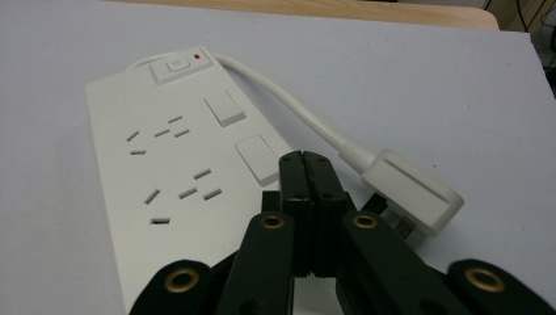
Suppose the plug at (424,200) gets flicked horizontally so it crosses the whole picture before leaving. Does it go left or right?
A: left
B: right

A

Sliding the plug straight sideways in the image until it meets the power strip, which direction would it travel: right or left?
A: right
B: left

B

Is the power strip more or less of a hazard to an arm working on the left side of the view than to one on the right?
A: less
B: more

B

